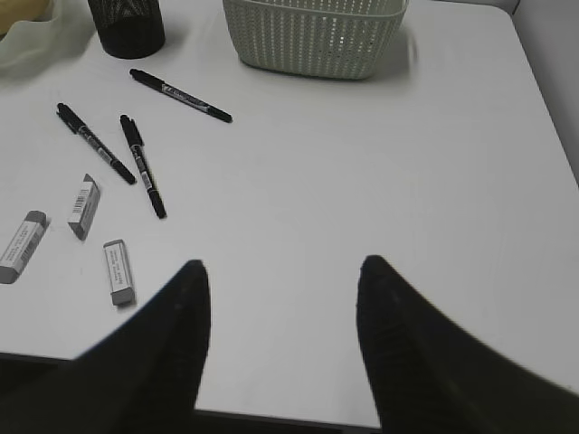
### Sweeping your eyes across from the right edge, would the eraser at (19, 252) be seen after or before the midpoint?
After.

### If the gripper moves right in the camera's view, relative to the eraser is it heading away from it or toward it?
Away from it.

